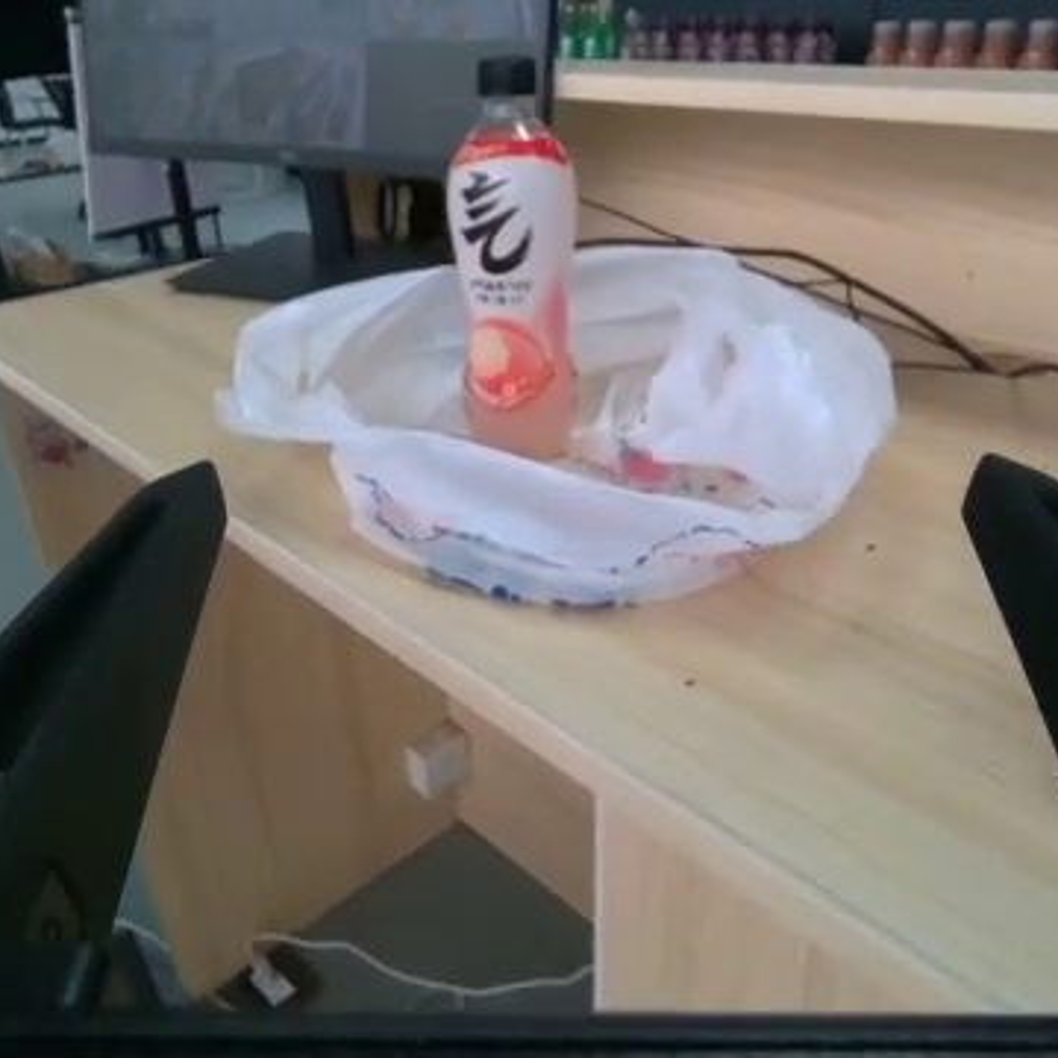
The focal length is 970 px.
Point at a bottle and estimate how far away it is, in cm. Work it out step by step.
Location: (512, 174)
Endpoints: (457, 259), (569, 257)
Size in the image = √((569 − 457)² + (259 − 257)²) = 112 px
True size ≈ 5.7 cm
Depth = focal length × true size / size in the image = 970 × 5.7 / 112 = 49.4 cm
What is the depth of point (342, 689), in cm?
127.5
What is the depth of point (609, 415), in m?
0.580
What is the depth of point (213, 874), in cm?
123.3
